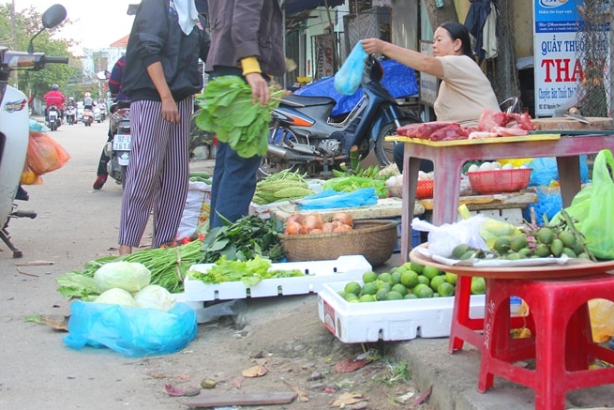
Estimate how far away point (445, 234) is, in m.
2.74
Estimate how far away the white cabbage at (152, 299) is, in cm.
412.9
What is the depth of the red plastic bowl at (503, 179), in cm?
481.6
